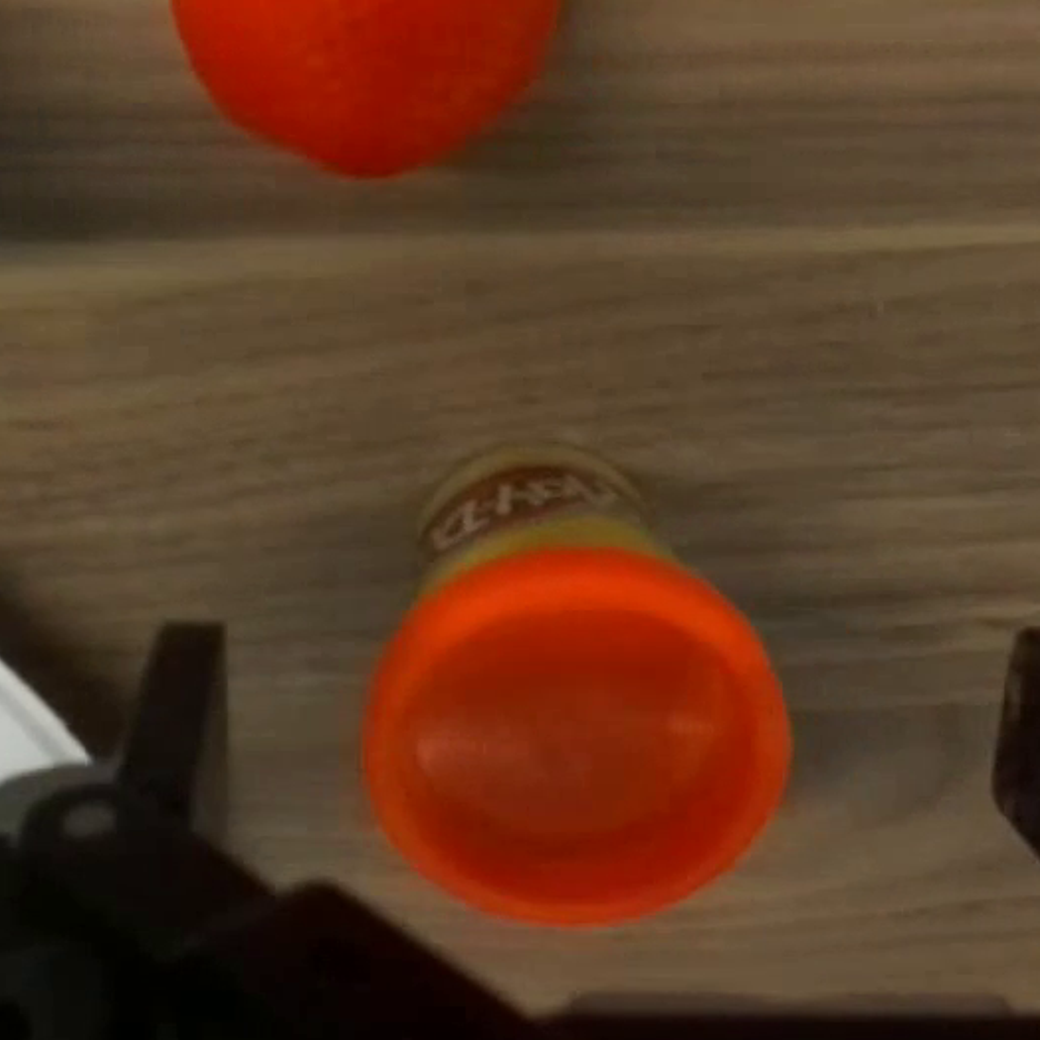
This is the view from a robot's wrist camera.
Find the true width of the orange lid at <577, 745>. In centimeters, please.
around 5.0 centimeters
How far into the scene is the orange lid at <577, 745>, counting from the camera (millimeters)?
around 177 millimeters
